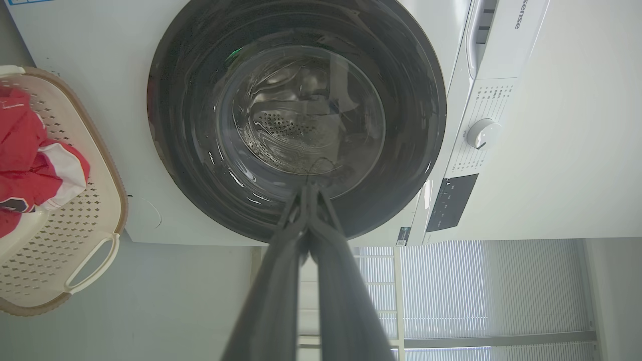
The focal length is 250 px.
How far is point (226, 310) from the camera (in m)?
1.305
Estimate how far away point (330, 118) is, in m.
0.464
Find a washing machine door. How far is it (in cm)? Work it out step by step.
Position in the image: (190, 165)
Edge pixels: (149, 121), (445, 121)
Span in pixels = 445 - 149 = 296 px
Actual span ≈ 48.9 cm
Distance = focal length · actual span / span in pixels = 250 · 48.9 / 296 = 41.3 cm
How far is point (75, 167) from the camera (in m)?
0.400
